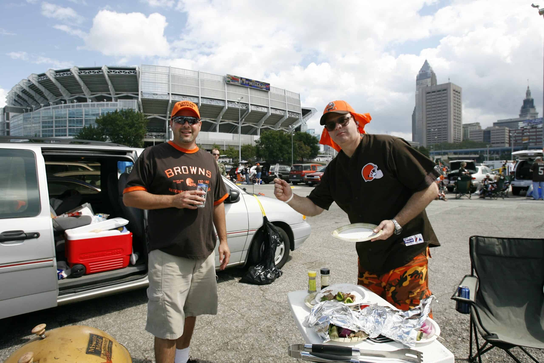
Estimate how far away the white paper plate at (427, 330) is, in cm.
146.1
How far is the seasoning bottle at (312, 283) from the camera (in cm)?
212.5
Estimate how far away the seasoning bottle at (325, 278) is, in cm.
214.8
